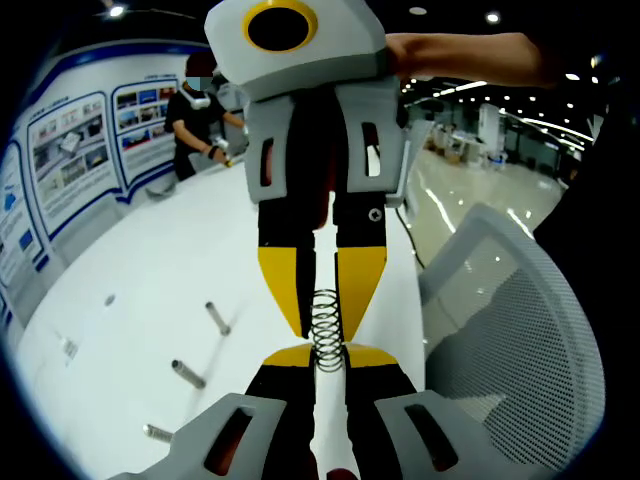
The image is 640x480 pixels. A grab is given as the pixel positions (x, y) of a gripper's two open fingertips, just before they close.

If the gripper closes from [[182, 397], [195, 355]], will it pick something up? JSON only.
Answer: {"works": true}

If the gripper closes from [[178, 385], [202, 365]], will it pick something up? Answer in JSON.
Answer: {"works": true}

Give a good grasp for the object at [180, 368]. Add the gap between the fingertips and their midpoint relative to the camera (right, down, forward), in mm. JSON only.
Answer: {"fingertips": [[181, 383], [198, 368]], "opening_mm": 30, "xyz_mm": [-149, 146, 170]}

